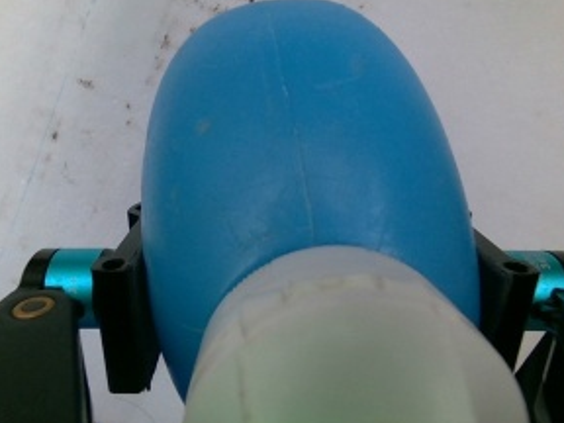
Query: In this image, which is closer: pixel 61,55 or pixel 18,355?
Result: pixel 18,355
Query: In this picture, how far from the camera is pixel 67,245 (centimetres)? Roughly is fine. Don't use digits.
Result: twenty-three centimetres
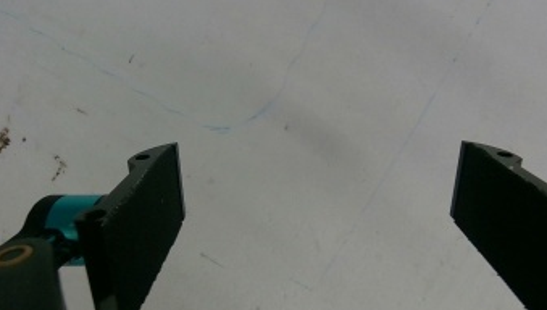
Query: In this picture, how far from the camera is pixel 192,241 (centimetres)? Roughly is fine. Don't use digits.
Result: twenty centimetres
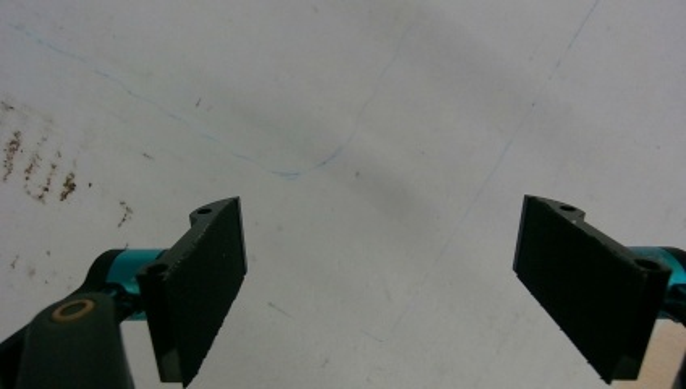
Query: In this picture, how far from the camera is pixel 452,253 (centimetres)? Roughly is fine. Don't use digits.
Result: nineteen centimetres
